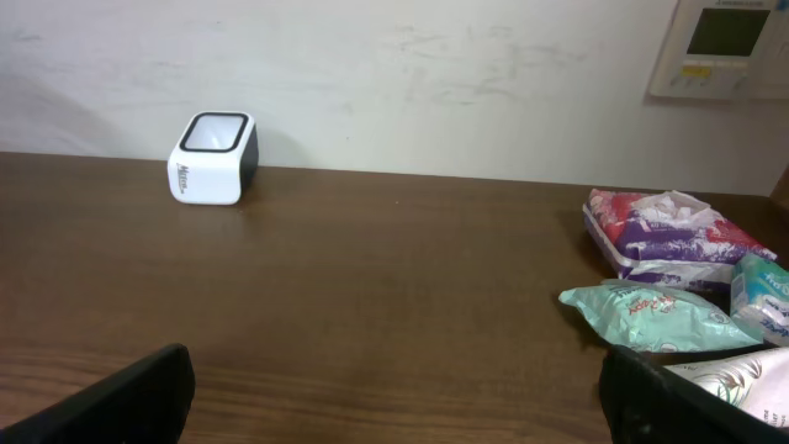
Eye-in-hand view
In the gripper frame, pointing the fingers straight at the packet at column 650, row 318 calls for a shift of 203 mm to the right and 129 mm down.
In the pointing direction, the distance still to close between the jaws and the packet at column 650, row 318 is 182 mm.
